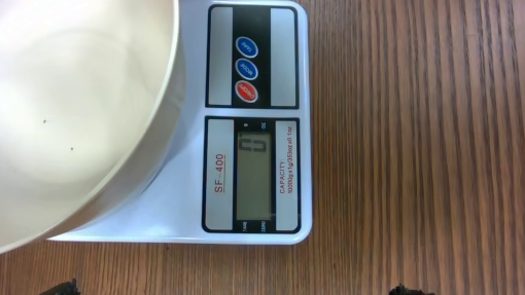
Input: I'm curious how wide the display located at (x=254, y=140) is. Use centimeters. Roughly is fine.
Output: About 2 cm
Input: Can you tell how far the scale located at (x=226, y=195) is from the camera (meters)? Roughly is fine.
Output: About 0.19 m
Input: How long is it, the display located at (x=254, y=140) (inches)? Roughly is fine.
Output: About 2 in
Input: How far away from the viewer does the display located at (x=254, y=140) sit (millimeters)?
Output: About 196 mm
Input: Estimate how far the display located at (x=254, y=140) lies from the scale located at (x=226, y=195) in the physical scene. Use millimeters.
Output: About 36 mm
